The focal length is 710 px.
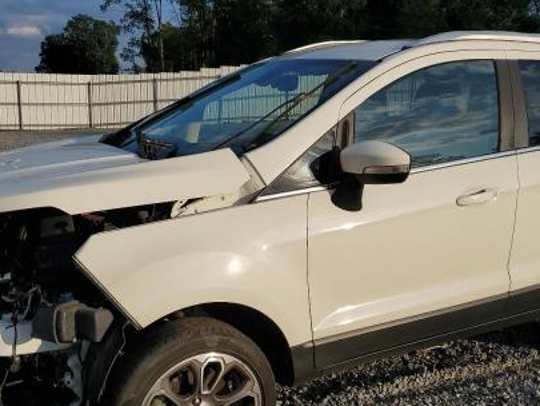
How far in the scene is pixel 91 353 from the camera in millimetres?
2844

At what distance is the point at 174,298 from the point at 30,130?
26.7 metres

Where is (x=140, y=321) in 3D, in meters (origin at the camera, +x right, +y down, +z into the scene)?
(-0.50, 0.46, 2.76)

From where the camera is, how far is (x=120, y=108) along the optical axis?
94.7 feet

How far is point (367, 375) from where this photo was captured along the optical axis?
413 cm

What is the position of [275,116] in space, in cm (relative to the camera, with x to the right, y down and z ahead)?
(3, -41, 343)

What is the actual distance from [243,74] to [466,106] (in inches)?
54.7

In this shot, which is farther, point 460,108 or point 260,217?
point 460,108

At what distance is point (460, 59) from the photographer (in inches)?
146

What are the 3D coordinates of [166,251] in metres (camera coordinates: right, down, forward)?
(-0.41, 0.19, 2.81)

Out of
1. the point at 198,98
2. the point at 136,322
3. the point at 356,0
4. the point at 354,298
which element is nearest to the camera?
the point at 136,322

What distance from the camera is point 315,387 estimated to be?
3.99 meters

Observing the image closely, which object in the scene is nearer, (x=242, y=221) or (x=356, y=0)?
(x=242, y=221)

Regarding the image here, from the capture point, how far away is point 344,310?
10.6 ft

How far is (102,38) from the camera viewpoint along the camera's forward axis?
55.7 meters

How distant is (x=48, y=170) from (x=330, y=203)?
1.27 meters

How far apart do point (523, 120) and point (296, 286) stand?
1646 millimetres

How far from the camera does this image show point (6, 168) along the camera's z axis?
335 centimetres

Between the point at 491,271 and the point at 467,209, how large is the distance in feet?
1.34

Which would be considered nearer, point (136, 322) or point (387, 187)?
point (136, 322)

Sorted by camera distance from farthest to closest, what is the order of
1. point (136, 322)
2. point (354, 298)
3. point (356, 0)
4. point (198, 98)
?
point (356, 0), point (198, 98), point (354, 298), point (136, 322)

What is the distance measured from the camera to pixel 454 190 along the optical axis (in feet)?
11.4

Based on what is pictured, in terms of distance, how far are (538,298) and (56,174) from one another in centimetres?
262
